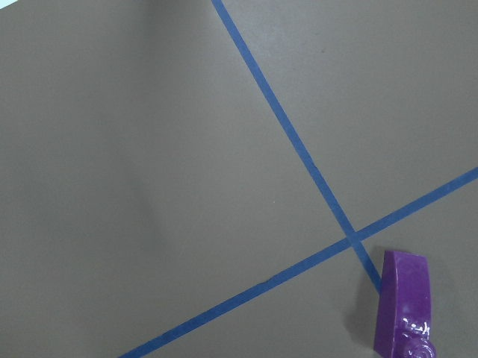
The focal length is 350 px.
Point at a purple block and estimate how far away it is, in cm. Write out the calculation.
Pixel: (404, 318)
Opposite edges: (379, 304), (430, 304)
Apparent size = 430 − 379 = 51 px
Real size ≈ 4.4 cm
Distance = focal length × real size / apparent size = 350 × 4.4 / 51 = 30.2 cm
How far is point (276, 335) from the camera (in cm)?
33.1
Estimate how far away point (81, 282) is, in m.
0.342
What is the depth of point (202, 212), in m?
0.351
